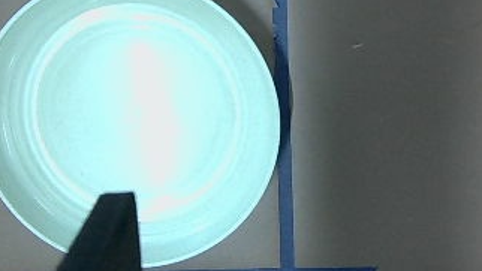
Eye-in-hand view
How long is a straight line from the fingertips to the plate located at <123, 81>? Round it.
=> About 33 centimeters
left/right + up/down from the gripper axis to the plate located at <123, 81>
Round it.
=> 13 centimeters to the left / 5 centimeters down
